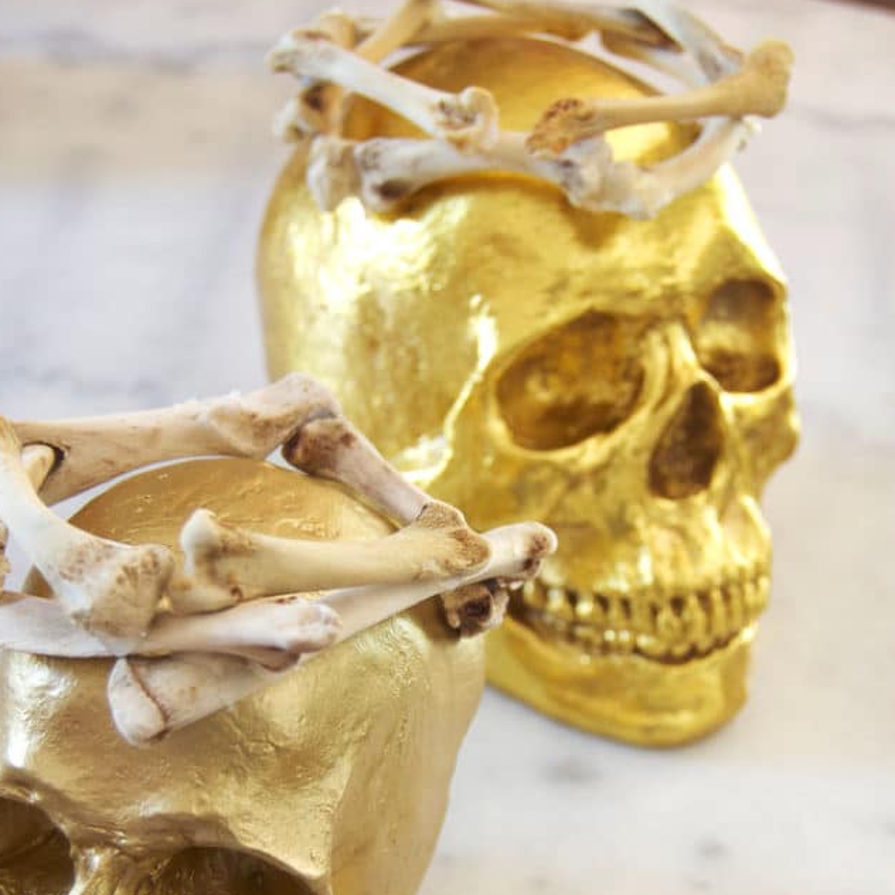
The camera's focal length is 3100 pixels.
### So is the bone at (231, 677) further from the camera than 1000 mm, would you say? Write 1 for yes and 0 for no.
0

### Guess how far the crown of bones at (220, 564) is from the lens. I need it in mm. Roughly is fine. Digits only.
598

### I want to know how far pixel (744, 591) is from the camera. I need it in mm. Roughly is fine. Digits only.
829

### What is the distance between the crown of bones at (220, 564) and the bone at (231, 677), measured point to point? I need it in mm. Roughly is fine. Digits only.
24

### What depth does the camera see pixel (448, 130) at? I need it in mm. Roughly is fine. Digits only.
760

### Can you tell how far pixel (713, 397) is from the camera? I need it in mm. Roughly is fine. Digits only.
811

